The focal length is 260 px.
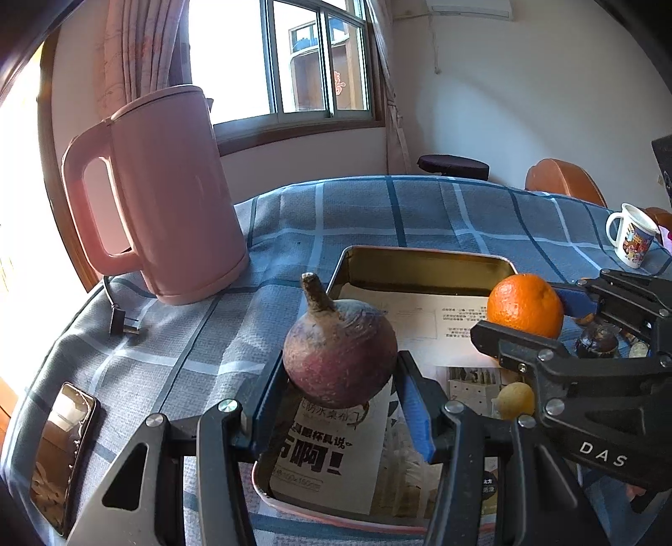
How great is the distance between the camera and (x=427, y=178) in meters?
0.356

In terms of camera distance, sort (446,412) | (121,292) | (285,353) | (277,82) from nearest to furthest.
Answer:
(446,412) < (285,353) < (121,292) < (277,82)

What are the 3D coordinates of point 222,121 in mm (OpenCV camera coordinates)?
(-545, -792, 939)

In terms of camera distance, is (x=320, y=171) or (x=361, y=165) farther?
(x=361, y=165)

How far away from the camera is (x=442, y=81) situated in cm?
168.0

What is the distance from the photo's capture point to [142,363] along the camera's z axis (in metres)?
0.180

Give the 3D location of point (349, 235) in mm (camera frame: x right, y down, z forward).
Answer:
(14, -69, 323)

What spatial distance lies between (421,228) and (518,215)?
176 millimetres

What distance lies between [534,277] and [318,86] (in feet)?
6.189

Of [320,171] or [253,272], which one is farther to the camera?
[320,171]

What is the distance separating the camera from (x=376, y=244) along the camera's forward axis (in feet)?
1.020

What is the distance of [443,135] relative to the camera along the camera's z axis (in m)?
2.025

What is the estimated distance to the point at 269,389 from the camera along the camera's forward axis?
87mm

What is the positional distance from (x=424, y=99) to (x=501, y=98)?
2.506ft

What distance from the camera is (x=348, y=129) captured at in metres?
1.598

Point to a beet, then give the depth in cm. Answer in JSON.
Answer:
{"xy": [338, 356], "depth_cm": 9.0}

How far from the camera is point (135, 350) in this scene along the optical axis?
0.190 meters

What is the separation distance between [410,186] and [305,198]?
15.4cm
